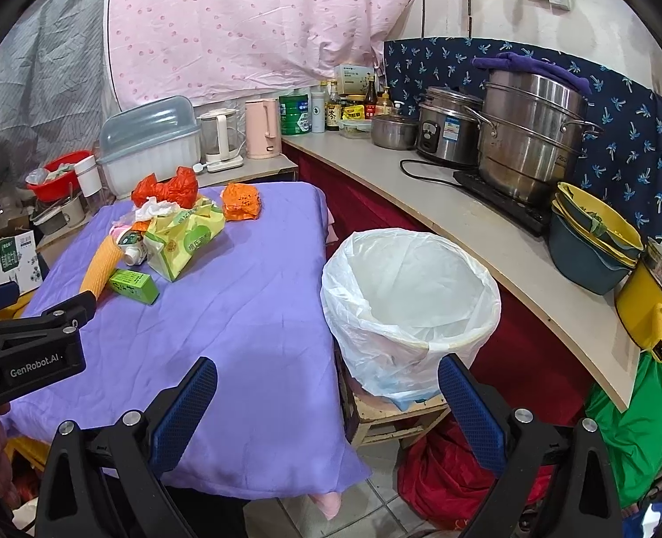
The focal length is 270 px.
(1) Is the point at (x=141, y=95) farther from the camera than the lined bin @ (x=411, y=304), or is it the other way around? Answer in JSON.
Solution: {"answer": "point at (x=141, y=95)"}
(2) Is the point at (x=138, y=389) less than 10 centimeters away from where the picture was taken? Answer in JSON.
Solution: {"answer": false}
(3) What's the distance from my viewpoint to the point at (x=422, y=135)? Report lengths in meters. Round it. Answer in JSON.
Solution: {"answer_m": 0.80}
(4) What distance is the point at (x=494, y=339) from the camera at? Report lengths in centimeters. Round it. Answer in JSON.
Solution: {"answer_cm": 49}
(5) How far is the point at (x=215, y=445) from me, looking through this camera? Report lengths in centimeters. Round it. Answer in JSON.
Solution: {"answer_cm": 22}
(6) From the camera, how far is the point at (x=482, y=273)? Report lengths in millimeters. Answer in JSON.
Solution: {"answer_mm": 396}
